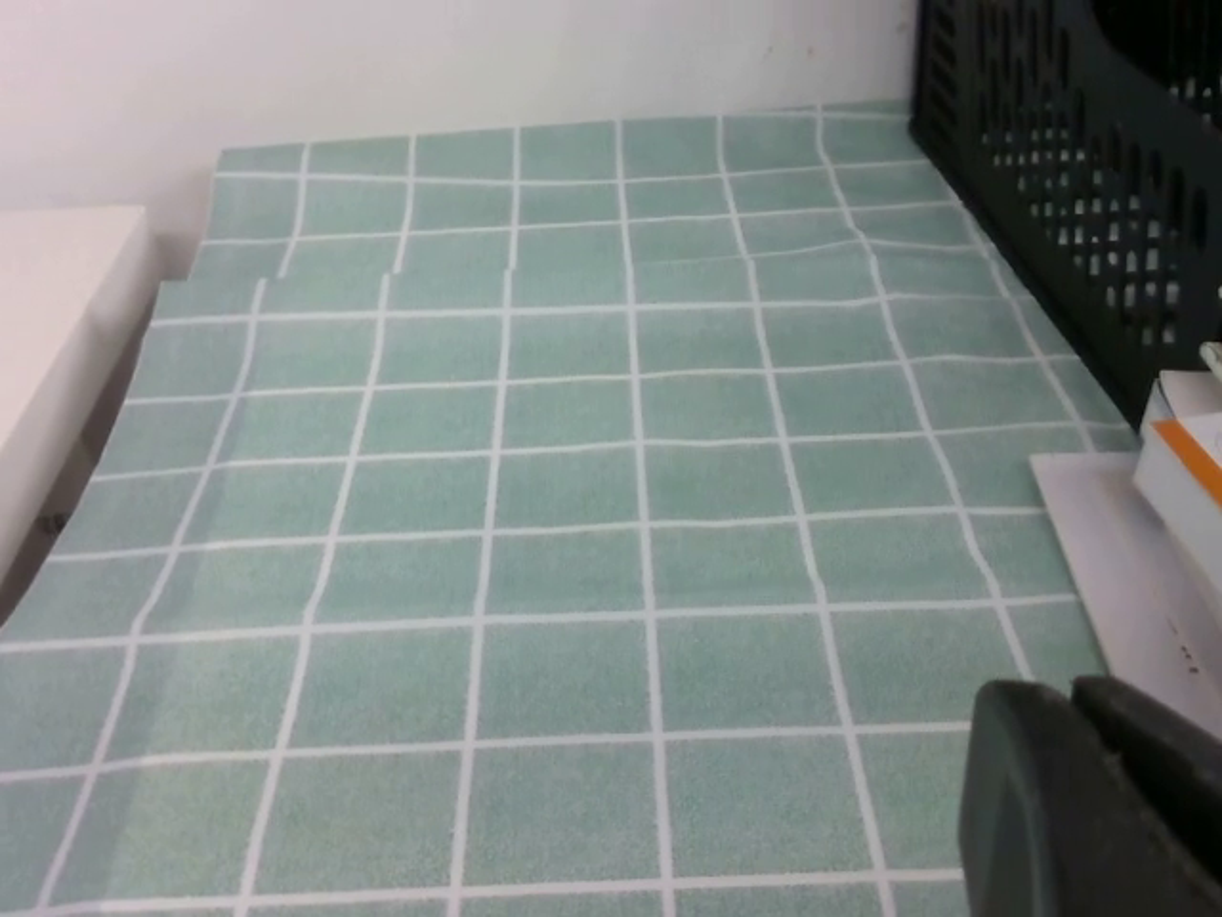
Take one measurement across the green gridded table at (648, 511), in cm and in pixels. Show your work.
Physical size ≈ 30.4 cm
Endpoints: (75, 511), (1041, 511)
Size in the image = 1041 - 75 = 966 px
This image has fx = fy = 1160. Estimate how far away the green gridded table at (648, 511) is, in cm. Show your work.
Distance = focal length × physical size / size in the image = 1160 × 30.4 / 966 = 36.5 cm
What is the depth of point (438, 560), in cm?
35.2
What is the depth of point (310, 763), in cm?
29.9
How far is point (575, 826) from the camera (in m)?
0.28
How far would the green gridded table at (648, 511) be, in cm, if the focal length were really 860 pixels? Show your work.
Distance = focal length × physical size / size in the image = 860 × 30.4 / 966 = 27.1 cm
